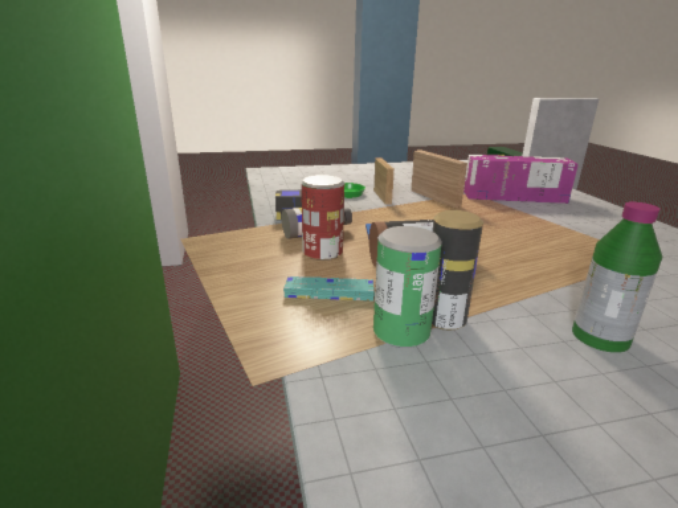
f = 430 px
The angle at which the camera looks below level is 24°.
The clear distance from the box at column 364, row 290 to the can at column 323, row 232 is 3.2 in.
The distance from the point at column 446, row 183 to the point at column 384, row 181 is 5.3 in.
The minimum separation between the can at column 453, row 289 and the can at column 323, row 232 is 7.5 in.
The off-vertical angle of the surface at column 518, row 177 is 0°.
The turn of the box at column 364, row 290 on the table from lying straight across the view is 3°.
